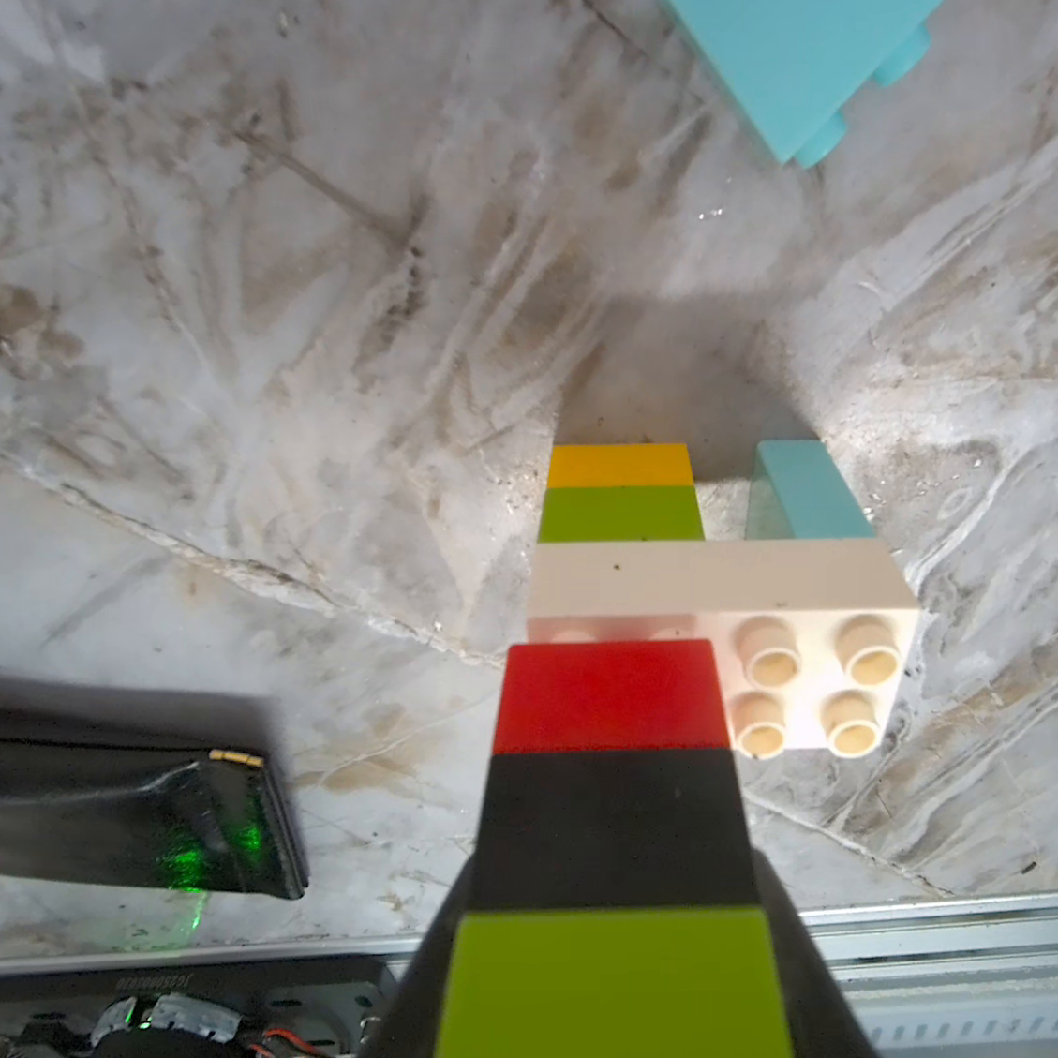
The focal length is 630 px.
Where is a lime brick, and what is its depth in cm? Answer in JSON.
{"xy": [527, 977], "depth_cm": 5.9}
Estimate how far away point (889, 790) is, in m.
0.218
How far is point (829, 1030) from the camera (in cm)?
6.2
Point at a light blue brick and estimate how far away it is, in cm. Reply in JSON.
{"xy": [801, 17], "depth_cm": 9.8}
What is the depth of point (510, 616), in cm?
17.9
